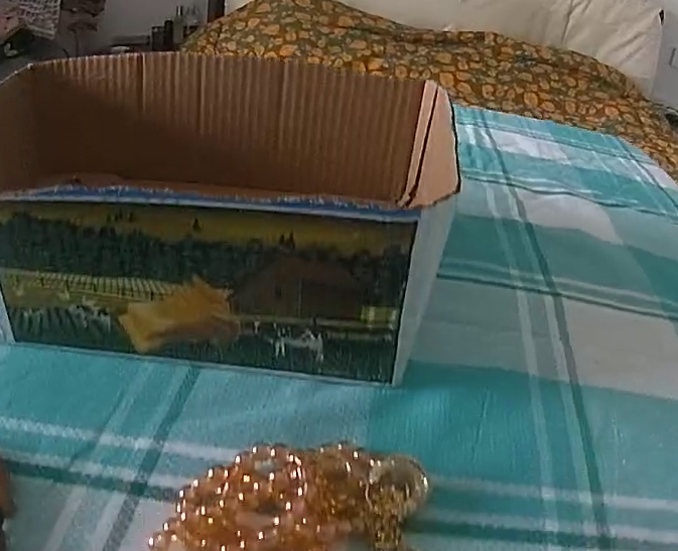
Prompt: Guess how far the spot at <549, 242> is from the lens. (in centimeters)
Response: 41.5 centimeters.

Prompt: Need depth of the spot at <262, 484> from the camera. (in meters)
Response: 0.204 meters.

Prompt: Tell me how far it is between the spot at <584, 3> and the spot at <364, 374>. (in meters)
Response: 2.344 meters.

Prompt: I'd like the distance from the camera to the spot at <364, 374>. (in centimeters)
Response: 26.8 centimeters.

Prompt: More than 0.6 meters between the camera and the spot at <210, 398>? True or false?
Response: False.

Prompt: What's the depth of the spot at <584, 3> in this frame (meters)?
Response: 2.105 meters.

